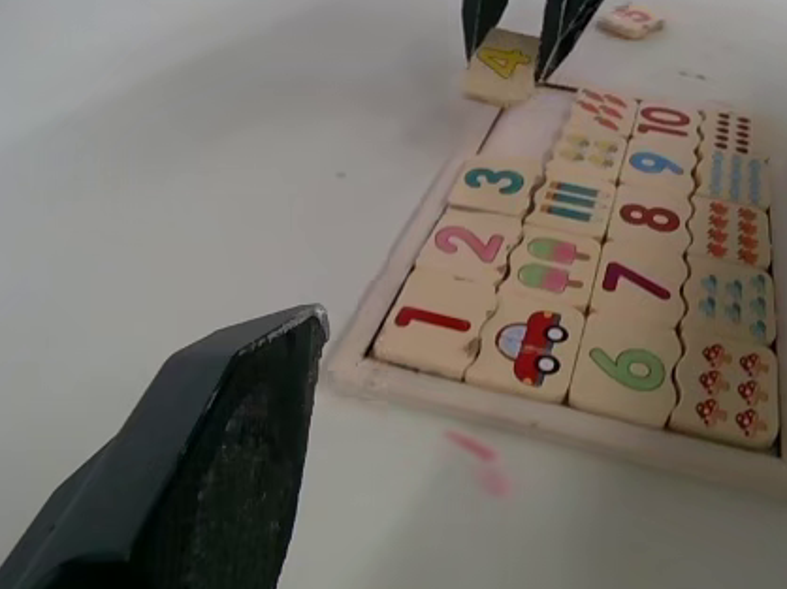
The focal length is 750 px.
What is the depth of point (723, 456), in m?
0.190
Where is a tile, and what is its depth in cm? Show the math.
Location: (467, 245)
Edge pixels: (432, 234), (509, 254)
Apparent size = √((509 − 432)² + (254 − 234)²) = 80 px
Physical size ≈ 2.6 cm
Distance from the camera = focal length × physical size / apparent size = 750 × 2.6 / 80 = 24.4 cm
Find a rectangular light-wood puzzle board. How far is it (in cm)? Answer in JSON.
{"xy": [586, 288], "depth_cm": 23.1}
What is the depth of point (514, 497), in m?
0.178
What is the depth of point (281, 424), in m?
0.083
